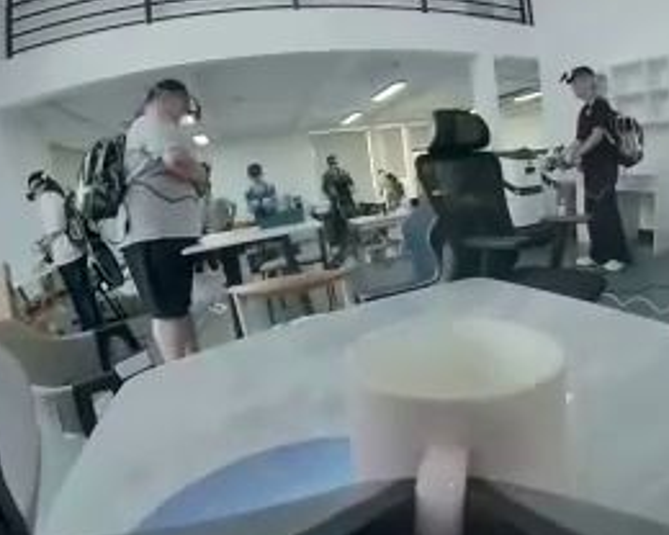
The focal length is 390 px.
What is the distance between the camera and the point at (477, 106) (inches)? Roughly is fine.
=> 172 inches
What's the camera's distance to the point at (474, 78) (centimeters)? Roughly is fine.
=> 430 centimeters
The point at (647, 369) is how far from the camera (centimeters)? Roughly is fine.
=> 29 centimeters
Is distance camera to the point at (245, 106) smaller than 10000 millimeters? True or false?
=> True
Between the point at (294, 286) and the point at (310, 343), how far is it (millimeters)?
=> 613 millimeters
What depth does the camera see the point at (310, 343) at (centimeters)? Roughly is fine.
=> 55 centimeters
